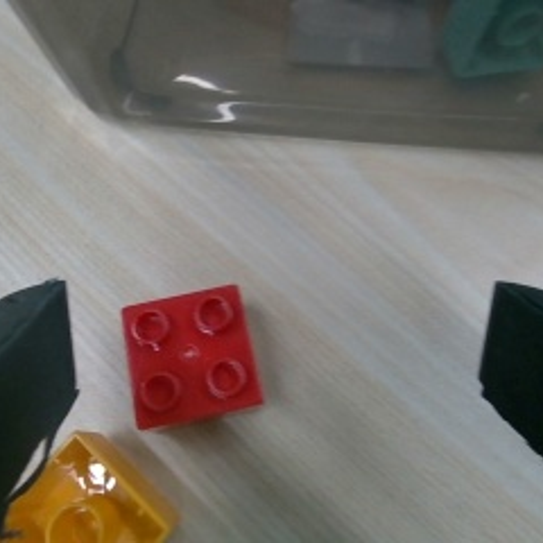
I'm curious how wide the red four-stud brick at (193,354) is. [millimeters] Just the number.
31
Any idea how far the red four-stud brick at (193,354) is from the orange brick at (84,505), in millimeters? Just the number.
43
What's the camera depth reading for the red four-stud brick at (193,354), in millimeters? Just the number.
124
